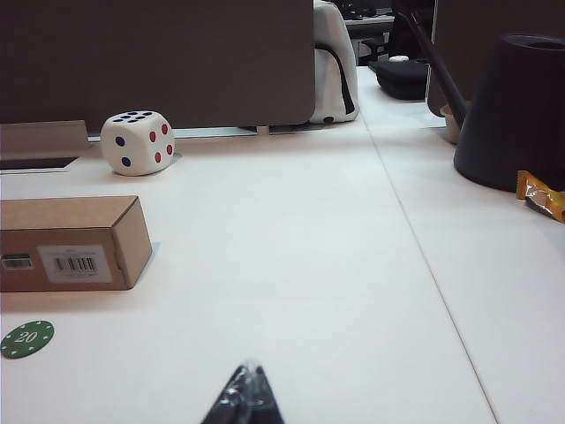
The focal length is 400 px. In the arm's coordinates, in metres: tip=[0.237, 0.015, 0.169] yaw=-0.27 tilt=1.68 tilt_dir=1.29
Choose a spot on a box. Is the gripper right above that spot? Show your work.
Box: at (71, 243)
Going straight down, the gripper lands: below the image
Offset right in the image ~ -0.190 m
Offset up in the image ~ 0.233 m
Image right, in the arm's axes = (cos(yaw), sin(yaw)) = (cos(-0.27), sin(-0.27)) = (0.964, -0.267)
Image up, in the arm's axes = (-sin(yaw), cos(yaw)) = (0.267, 0.964)
Move = offset right * image right + offset up * image up = -0.190 * (0.964, -0.267) + 0.233 * (0.267, 0.964) = (-0.121, 0.275) m
Goal = tip + move = (0.237, 0.015) + (-0.121, 0.275) = (0.116, 0.290) m
Length of the move = sqrt((-0.121)**2 + 0.275**2) = 0.300 m
Lined up (within 0.02 m)? 0.300 >= 0.02, so no
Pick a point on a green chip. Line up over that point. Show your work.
Green chip: at (26, 337)
Going straight down, the gripper lands: below the image
Offset right in the image ~ -0.213 m
Offset up in the image ~ 0.174 m
Image right, in the arm's axes = (cos(yaw), sin(yaw)) = (cos(-0.27), sin(-0.27)) = (0.964, -0.267)
Image up, in the arm's axes = (-sin(yaw), cos(yaw)) = (0.267, 0.964)
Move = offset right * image right + offset up * image up = -0.213 * (0.964, -0.267) + 0.174 * (0.267, 0.964) = (-0.159, 0.225) m
Goal = tip + move = (0.237, 0.015) + (-0.159, 0.225) = (0.078, 0.240) m
Length of the move = sqrt((-0.159)**2 + 0.225**2) = 0.276 m
Lined up to begin with (within 0.02 m)? 0.276 >= 0.02, so no
